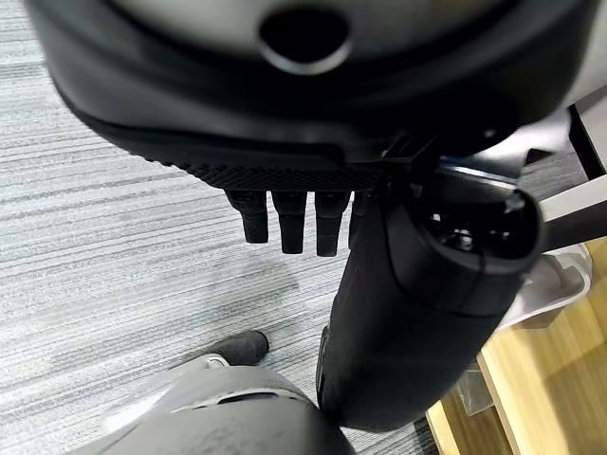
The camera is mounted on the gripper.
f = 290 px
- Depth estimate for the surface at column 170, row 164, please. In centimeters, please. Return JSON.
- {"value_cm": 6.9}
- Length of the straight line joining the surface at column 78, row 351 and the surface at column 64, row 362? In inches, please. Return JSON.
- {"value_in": 1.0}
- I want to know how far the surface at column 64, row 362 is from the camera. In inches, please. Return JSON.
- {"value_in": 18.3}
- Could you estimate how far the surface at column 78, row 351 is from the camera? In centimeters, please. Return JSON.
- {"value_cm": 47.2}
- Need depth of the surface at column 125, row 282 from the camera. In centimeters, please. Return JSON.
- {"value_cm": 50.5}
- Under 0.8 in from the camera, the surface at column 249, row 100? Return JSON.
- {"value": false}
